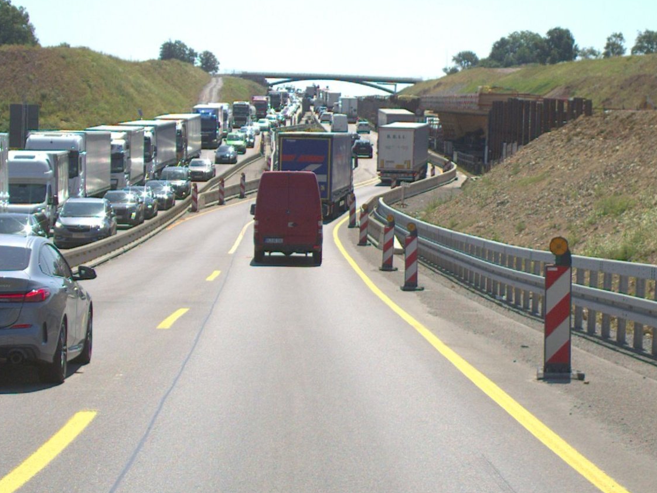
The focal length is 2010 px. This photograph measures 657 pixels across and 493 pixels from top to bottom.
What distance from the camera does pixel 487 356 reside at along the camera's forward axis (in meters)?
24.4

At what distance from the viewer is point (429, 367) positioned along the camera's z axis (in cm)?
2231

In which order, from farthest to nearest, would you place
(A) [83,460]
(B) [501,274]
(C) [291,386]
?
(B) [501,274] → (C) [291,386] → (A) [83,460]

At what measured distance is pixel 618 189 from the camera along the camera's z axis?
69.9 m

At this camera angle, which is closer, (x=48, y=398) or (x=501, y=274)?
(x=48, y=398)

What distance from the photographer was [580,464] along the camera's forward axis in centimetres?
1353

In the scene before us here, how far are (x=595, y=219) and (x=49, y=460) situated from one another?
5448cm

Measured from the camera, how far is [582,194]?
2929 inches

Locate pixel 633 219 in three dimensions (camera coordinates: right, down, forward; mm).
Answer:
(9167, -801, 60422)

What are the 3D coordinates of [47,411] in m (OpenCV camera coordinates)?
(-2.31, 1.34, 16.45)

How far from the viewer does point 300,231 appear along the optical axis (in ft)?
183

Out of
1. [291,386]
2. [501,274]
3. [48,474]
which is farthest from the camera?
[501,274]

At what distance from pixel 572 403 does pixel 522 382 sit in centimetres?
237

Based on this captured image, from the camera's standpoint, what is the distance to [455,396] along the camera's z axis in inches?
740

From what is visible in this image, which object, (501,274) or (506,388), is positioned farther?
(501,274)

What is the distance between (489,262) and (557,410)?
2878cm

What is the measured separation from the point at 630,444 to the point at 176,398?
4760mm

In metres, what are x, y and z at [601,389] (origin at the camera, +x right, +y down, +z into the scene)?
(2.68, 1.39, 19.75)

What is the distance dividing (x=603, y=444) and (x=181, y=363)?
314 inches

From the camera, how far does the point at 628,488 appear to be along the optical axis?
40.4 ft

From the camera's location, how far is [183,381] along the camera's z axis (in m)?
19.4

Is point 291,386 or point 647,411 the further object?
point 291,386

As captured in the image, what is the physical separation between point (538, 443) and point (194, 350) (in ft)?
31.9
